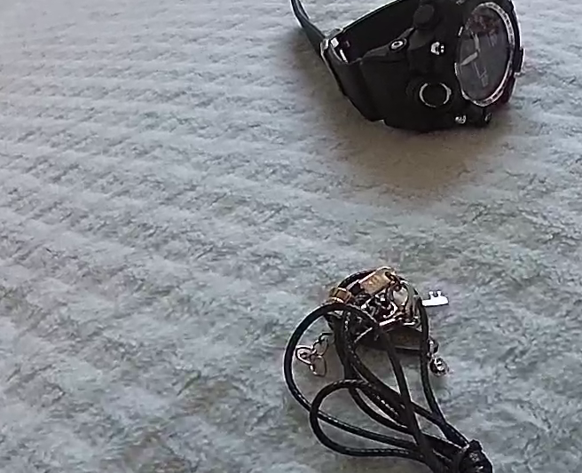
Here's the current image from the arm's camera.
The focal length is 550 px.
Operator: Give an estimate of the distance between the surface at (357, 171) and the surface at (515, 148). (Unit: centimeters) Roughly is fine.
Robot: 5cm
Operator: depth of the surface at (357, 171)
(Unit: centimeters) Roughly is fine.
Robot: 17cm
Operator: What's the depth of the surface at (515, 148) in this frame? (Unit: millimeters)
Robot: 168mm
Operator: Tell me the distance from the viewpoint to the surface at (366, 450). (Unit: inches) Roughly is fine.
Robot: 4in
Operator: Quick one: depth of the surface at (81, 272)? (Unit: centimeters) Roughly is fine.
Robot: 16cm
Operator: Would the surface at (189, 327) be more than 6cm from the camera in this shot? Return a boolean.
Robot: true
